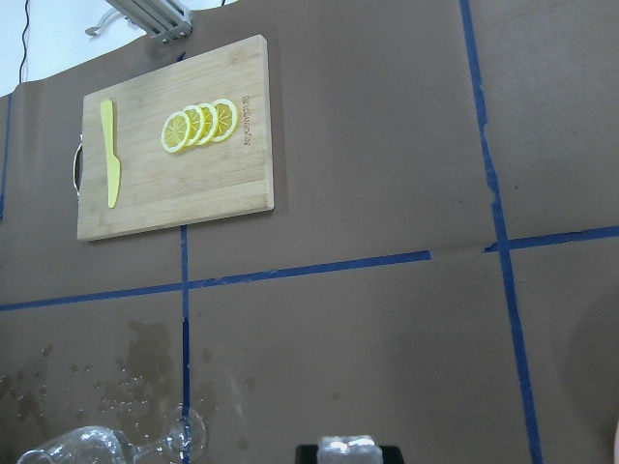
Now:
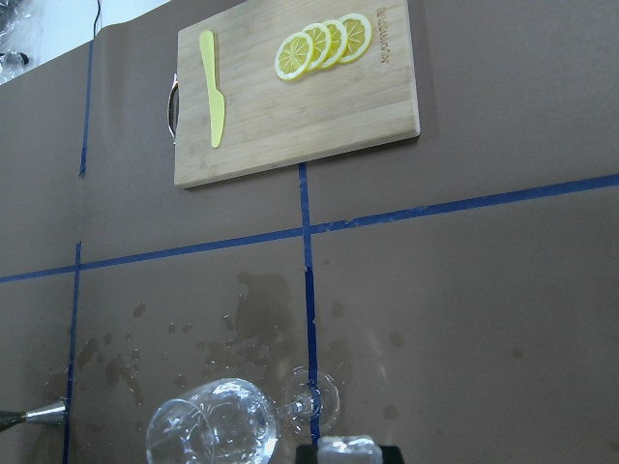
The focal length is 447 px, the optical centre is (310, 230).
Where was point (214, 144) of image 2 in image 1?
[110, 205]
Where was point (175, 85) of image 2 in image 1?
[80, 147]
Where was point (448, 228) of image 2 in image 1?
[291, 290]
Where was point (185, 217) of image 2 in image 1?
[87, 267]
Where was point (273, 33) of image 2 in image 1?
[161, 108]
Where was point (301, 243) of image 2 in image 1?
[180, 296]
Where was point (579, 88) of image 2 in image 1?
[389, 179]
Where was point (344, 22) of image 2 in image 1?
[216, 106]
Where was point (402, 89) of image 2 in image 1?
[259, 170]
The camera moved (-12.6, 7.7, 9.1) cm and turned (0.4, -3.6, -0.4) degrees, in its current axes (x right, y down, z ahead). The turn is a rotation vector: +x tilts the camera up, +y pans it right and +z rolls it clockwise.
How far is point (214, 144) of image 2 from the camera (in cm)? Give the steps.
Same point in image 1: (110, 205)
Lens distortion: small
With the camera's turn undone = (110, 205) rotated by (-0.4, 3.6, 0.4) degrees = (143, 207)
Shift in x = 143 - 214 = -71 px
Pixels from centre = 143 - 310 = -167 px
Depth = (focal length * move right - pixels from centre * move ahead) / shift = (447 * (-12.6) - (-167) * 9.1) / (-71) = (-5632.2 - (-1519.7)) / (-71) = -4112.5 / (-71) = 57.9 cm
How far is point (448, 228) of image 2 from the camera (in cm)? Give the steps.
Same point in image 1: (291, 290)
Lens distortion: small
With the camera's turn undone = (291, 290) rotated by (-0.4, 3.6, 0.4) degrees = (319, 293)
Shift in x = 319 - 448 = -129 px
Pixels from centre = 319 - 310 = 9 px
Depth = (focal length * move right - pixels from centre * move ahead) / shift = (447 * (-12.6) - 9 * 9.1) / (-129) = (-5632.2 - 81.9) / (-129) = -5714.1 / (-129) = 44.3 cm
